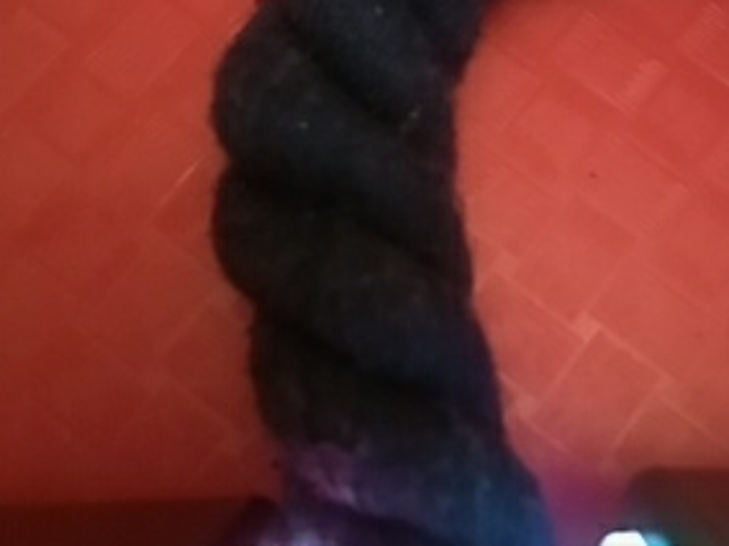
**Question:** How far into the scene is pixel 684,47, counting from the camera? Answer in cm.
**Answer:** about 7.6 centimetres

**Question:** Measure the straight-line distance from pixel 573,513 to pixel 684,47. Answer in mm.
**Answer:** about 43 millimetres

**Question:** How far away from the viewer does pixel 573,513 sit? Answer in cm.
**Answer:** about 7.0 centimetres

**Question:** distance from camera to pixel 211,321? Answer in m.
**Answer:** about 0.074 metres

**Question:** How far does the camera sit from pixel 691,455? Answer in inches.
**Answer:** about 2.8 inches

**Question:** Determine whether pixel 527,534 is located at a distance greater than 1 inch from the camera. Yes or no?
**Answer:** yes

